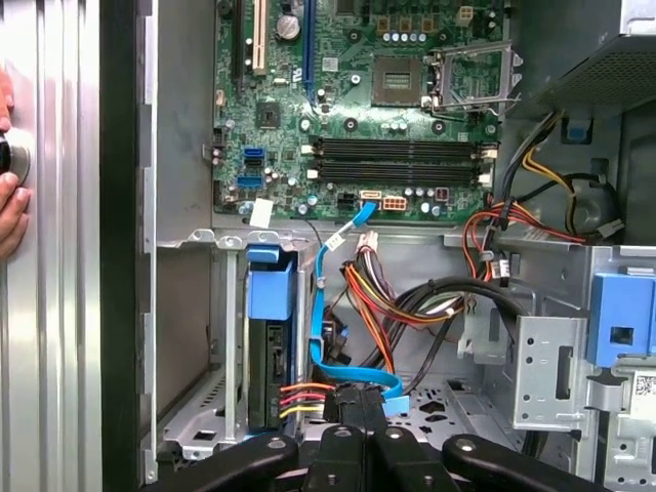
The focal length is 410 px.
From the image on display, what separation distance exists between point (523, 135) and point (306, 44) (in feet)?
0.677

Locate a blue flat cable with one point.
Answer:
[354,374]

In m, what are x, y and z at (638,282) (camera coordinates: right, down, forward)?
(0.153, 0.016, 0.198)

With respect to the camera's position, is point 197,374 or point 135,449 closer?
point 135,449

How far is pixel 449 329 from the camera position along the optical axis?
0.375m

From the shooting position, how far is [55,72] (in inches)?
15.20

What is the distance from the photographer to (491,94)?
1.135 ft

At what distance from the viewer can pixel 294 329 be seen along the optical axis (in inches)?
9.29

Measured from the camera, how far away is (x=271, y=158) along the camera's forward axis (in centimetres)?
35.9

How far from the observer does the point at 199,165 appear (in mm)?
342

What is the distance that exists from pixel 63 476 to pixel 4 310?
0.178m

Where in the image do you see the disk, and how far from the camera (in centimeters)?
(272, 343), 23.1 centimeters

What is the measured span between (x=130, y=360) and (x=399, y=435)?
0.159 meters

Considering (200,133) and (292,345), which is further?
(200,133)

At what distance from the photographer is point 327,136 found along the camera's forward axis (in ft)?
1.175

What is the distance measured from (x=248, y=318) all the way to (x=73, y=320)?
0.269 meters

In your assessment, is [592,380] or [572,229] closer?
[592,380]

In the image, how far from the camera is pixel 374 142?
0.350 m

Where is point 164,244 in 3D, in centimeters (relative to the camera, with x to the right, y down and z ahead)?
(-9.1, -0.4, 22.6)
